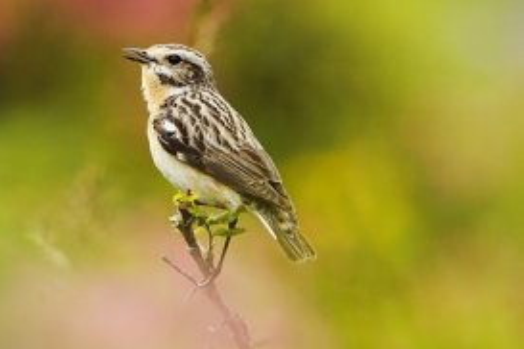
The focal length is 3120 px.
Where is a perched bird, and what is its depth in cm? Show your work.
Pixel: (212, 144)
Opposite edges: (137, 48), (302, 259)
Span in the image = √((302 − 137)² + (259 − 48)²) = 268 px
True span ≈ 13.3 cm
Distance = focal length × true span / span in the image = 3120 × 13.3 / 268 = 154.8 cm
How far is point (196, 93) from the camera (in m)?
1.61
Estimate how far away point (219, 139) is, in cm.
154.2
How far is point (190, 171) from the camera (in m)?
1.52
